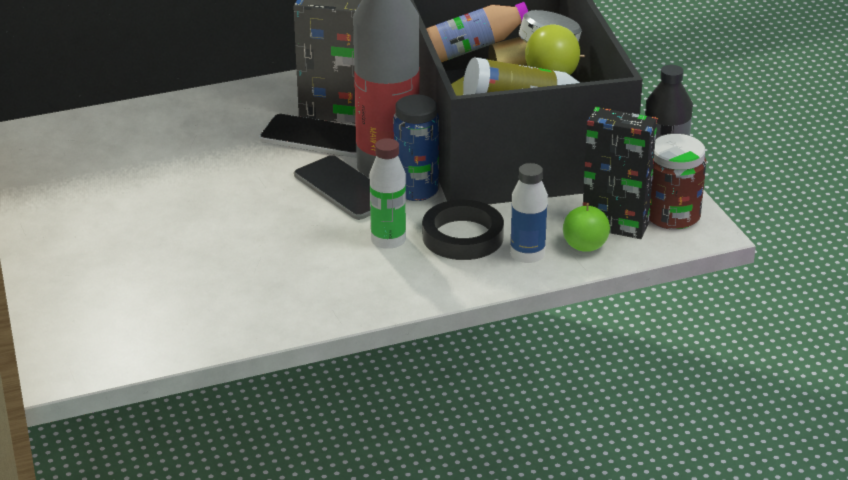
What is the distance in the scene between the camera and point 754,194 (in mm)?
3762

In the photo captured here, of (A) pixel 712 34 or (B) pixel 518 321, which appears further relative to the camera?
(A) pixel 712 34

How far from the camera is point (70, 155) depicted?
2573 millimetres

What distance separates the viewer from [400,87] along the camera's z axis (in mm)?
2436

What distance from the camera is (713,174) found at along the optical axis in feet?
12.552

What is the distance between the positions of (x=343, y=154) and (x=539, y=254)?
368 mm

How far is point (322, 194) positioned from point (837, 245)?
1.483 m

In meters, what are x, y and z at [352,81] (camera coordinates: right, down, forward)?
(-0.102, -0.227, 2.605)

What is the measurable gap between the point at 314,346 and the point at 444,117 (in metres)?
0.393

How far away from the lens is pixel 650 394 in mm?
3222

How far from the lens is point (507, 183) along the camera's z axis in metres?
2.454

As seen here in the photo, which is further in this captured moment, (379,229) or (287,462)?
(287,462)

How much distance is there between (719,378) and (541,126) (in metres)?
1.007

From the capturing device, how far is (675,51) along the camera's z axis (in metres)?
4.274

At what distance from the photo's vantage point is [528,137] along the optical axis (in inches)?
95.27

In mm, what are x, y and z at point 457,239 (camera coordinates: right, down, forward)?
(43, -1, 2355)

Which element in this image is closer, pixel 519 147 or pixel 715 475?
pixel 519 147

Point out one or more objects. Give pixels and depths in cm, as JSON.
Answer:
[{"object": "bottle", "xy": [475, 30], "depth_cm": 262.2}, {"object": "phone", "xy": [338, 185], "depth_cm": 249.2}]
